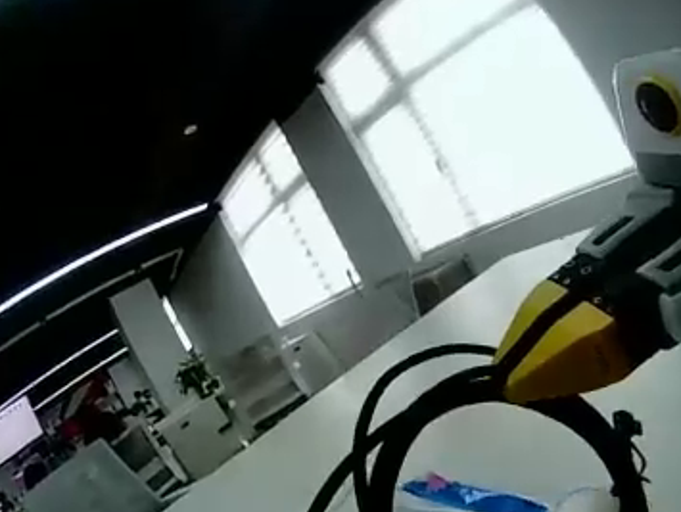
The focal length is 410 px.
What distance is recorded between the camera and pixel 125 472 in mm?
1229

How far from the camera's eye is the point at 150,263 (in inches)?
225.07

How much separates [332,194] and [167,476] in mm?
2596

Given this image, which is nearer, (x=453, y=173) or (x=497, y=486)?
(x=497, y=486)

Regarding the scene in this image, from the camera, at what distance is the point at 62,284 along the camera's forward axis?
435.6 centimetres

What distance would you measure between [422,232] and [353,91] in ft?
4.184

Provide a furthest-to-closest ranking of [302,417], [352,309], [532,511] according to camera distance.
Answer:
1. [352,309]
2. [302,417]
3. [532,511]

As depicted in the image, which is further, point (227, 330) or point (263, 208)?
point (227, 330)

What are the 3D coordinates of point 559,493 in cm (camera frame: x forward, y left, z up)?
(28.1, -19.8, -21.0)

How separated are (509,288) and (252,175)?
12.286 ft

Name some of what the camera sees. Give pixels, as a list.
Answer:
- coiled black cable [488,445]

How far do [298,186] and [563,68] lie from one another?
2.649 meters

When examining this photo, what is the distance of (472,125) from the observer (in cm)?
240.2

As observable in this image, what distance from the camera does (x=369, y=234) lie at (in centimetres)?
335.5

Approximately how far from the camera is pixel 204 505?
0.724 meters

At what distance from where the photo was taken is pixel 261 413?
8.770ft

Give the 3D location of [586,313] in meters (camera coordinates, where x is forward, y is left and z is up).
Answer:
(0.122, -0.085, -0.017)

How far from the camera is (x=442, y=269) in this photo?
2538 millimetres
